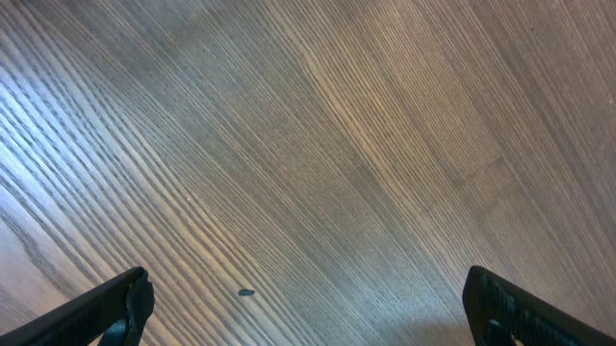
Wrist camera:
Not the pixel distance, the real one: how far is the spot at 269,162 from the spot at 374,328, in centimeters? 17.7 cm
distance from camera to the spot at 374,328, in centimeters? 27.9 cm
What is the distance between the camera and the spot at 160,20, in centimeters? 20.9 cm
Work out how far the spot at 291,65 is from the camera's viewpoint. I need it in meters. 0.228 m
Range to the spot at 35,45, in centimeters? 20.1 cm
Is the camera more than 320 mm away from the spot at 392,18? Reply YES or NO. NO
